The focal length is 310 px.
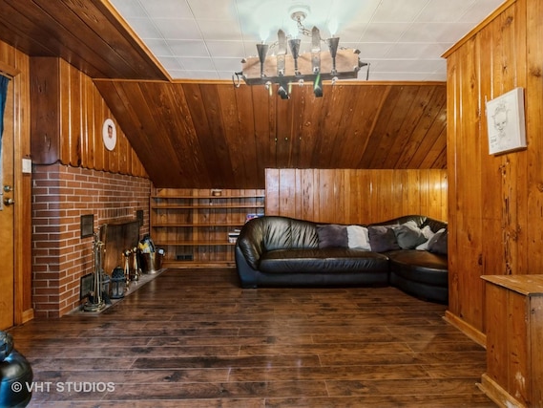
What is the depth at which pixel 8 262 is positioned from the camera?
2.66 m

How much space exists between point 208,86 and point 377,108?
80.4 inches

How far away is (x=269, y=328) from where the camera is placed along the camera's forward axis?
260cm

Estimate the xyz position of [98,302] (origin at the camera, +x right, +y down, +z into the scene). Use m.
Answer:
(-1.68, 0.96, 3.14)

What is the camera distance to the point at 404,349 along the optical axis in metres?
2.18

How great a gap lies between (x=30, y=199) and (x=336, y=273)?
3.23 m

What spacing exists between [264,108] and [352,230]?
211 centimetres

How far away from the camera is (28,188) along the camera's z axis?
113 inches

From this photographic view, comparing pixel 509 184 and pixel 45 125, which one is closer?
pixel 509 184

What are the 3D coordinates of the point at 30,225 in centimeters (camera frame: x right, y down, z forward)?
(-215, 20, 291)

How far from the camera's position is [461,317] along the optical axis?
8.24 ft

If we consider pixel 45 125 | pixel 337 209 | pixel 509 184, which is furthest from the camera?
pixel 337 209

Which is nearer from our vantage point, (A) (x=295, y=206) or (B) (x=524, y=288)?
(B) (x=524, y=288)

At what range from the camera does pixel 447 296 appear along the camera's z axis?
10.2 feet

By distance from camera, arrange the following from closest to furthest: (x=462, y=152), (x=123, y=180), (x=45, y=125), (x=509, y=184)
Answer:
(x=509, y=184) < (x=462, y=152) < (x=45, y=125) < (x=123, y=180)

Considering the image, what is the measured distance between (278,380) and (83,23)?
277 centimetres

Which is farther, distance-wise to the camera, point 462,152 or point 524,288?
point 462,152

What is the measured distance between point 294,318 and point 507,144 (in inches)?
82.8

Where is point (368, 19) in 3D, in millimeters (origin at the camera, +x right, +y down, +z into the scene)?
(715, -1350, 2278)

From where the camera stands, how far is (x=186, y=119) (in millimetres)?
4009

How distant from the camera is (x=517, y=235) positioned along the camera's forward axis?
1930 mm

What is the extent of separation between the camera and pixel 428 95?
3.68 metres

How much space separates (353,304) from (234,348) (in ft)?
4.77
